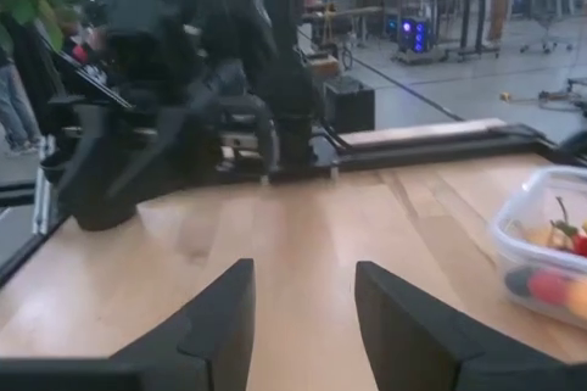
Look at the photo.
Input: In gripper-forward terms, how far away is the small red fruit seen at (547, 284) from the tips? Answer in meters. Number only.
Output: 0.160
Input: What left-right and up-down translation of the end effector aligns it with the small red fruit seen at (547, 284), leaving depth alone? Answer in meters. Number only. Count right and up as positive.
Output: (+0.196, -0.094)
